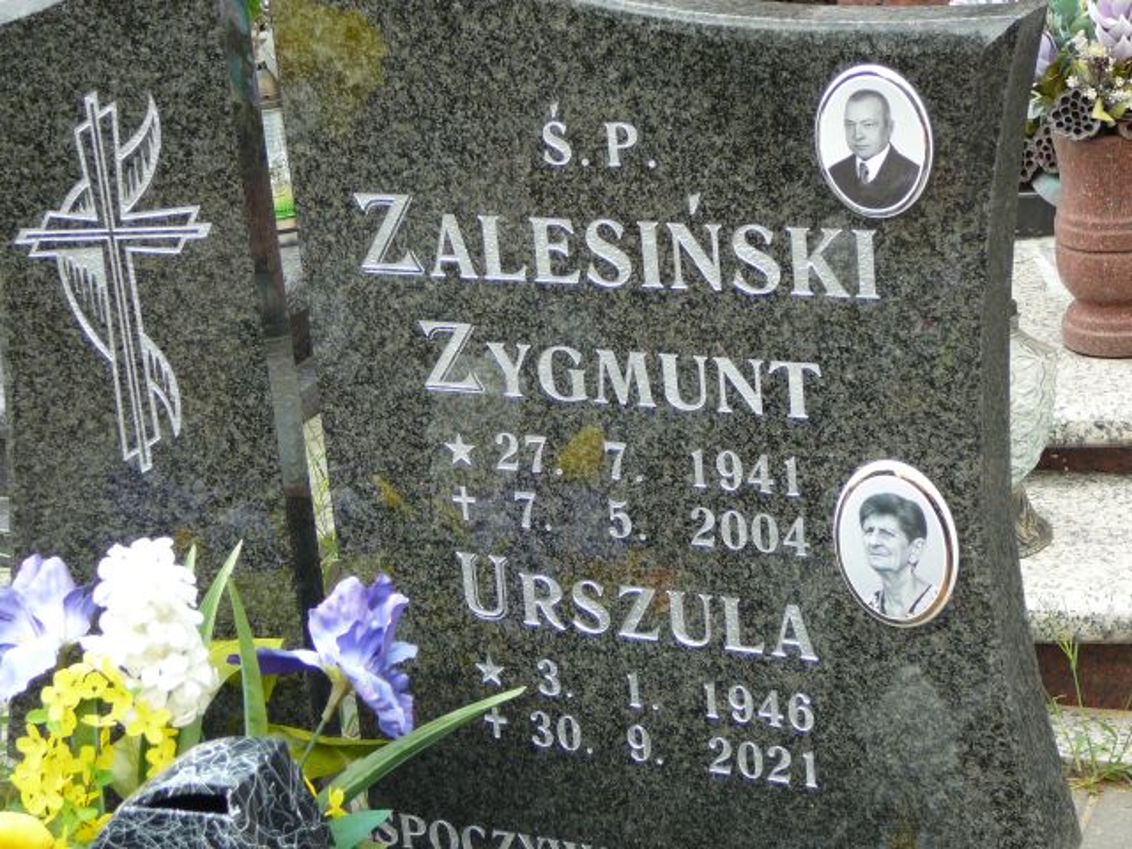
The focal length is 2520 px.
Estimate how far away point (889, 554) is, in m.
1.740
